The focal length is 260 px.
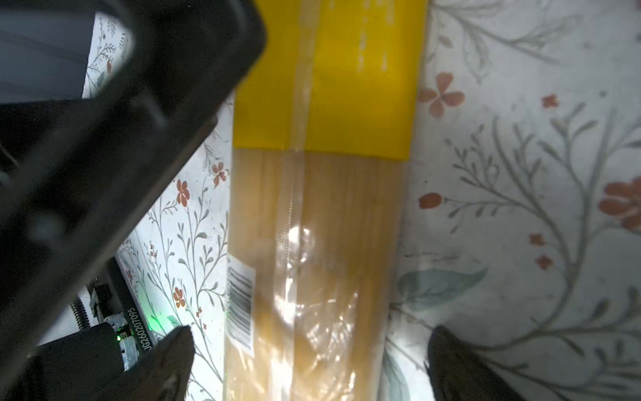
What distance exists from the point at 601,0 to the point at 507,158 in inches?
1.72

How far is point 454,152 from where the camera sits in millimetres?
94

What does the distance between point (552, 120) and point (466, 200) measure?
0.104ft

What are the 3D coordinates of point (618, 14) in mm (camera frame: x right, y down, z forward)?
(79, -46, 71)

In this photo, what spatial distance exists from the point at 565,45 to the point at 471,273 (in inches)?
2.77

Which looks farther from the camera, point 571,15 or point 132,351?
point 132,351

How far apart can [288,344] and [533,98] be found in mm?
111

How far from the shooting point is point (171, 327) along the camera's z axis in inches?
8.28

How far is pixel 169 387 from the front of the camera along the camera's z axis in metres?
0.081

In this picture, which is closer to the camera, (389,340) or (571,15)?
(571,15)

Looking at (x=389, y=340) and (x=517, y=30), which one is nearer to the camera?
(x=517, y=30)

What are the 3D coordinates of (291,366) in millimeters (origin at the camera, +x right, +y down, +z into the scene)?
(-11, 57, 97)

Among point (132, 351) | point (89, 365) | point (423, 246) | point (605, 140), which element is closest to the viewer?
point (605, 140)

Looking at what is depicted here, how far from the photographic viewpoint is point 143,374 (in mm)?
69

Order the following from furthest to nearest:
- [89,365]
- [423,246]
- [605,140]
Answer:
[89,365], [423,246], [605,140]

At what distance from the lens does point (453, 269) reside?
9.7 cm

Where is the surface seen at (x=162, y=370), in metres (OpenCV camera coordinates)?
(-0.046, 0.046, 0.075)

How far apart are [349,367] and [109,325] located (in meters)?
0.255

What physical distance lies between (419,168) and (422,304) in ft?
0.161

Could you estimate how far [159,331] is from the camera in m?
0.222

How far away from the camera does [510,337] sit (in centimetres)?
8.9

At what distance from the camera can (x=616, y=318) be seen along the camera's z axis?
76 mm

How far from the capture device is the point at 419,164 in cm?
10.1
